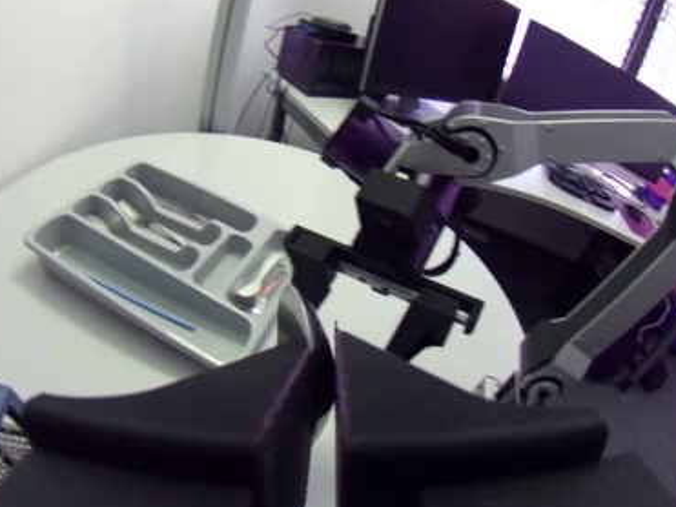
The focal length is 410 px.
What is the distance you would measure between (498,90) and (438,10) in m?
0.533

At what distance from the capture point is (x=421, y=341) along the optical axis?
286mm

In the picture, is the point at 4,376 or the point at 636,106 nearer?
the point at 4,376

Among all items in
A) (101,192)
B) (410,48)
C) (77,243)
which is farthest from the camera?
(410,48)

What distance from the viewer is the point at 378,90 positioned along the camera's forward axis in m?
1.209

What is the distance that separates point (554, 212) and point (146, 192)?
7.423ft

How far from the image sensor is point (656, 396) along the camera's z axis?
5.396ft

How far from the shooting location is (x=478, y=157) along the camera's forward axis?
0.308 metres

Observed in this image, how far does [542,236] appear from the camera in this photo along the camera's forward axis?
232.1 cm

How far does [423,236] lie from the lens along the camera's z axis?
0.295 metres

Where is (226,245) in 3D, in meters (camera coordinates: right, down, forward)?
(-0.167, -0.012, 0.606)

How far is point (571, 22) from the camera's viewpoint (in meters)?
1.776

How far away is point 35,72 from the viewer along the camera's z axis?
566 millimetres

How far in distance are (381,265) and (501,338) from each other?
44.9 centimetres

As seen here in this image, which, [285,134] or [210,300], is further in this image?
[285,134]

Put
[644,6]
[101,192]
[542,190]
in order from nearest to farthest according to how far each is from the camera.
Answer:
[101,192] < [542,190] < [644,6]

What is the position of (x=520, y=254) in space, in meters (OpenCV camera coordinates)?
(1.077, 0.014, 2.279)

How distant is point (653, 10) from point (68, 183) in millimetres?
2776

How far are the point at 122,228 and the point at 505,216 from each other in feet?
7.231

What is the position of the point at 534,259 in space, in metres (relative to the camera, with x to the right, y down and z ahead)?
(1.176, 0.048, 2.276)

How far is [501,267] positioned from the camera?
2.121 meters

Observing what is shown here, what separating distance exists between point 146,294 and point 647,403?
2.272m

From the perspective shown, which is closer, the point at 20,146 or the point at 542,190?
the point at 20,146
